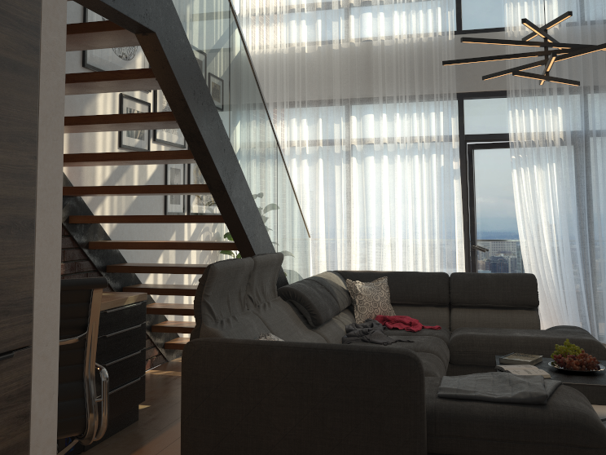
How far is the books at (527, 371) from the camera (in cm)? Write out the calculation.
Edges: (496, 367), (549, 373)
Actual size ≈ 29.5 cm
Size in pixels = sqrt((549 - 496)^2 + (373 - 367)^2) = 53 px
Focal length ≈ 720 px
Depth = focal length * actual size / size in pixels = 720 * 29.5 / 53 = 400.8 cm
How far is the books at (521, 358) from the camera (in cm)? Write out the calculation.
Edges: (500, 358), (542, 358)
Actual size ≈ 25.3 cm
Size in pixels = 542 - 500 = 42 px
Depth = focal length * actual size / size in pixels = 720 * 25.3 / 42 = 433.7 cm
